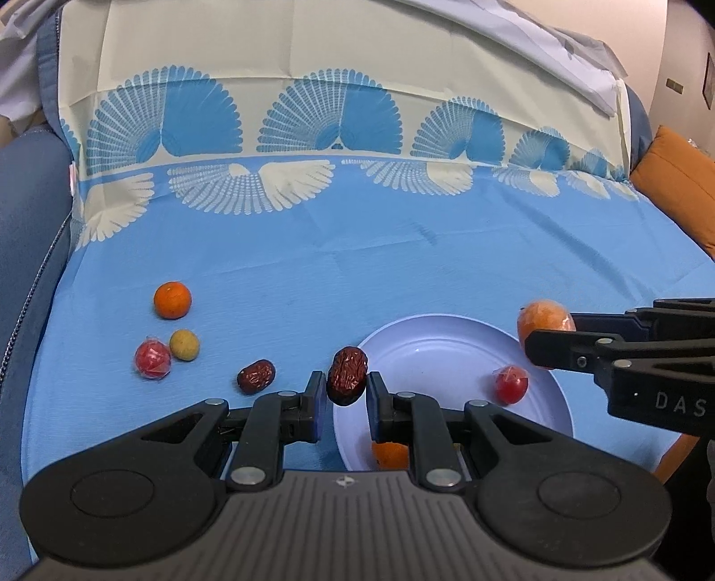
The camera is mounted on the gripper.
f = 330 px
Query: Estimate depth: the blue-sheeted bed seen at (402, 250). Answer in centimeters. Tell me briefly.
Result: The estimated depth of the blue-sheeted bed seen at (402, 250) from the camera is 40.3 cm.
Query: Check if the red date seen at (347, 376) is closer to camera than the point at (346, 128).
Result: yes
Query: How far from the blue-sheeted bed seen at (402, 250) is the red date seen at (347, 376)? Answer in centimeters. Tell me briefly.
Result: Straight-line distance, the red date seen at (347, 376) to the blue-sheeted bed seen at (402, 250): 27.8 cm.
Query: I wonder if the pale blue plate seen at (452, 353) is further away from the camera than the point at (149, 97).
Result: no
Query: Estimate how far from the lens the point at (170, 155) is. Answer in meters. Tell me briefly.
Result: In this image, the depth of the point at (170, 155) is roughly 0.436 m.
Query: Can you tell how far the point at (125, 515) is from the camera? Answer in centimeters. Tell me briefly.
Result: From the lens, the point at (125, 515) is about 4.0 cm away.
